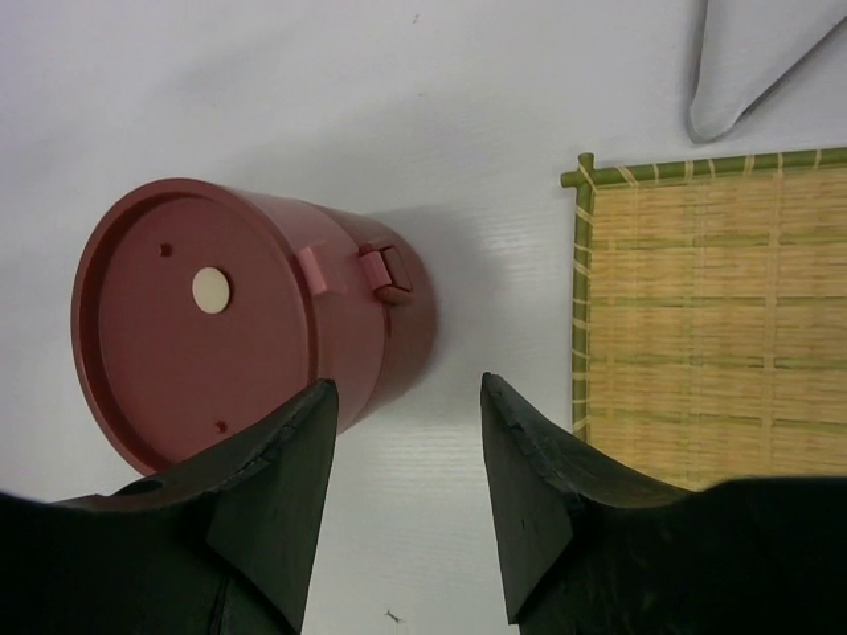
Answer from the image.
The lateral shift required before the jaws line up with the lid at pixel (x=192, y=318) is 10.3 centimetres to the left.
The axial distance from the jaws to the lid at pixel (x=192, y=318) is 7.6 centimetres.
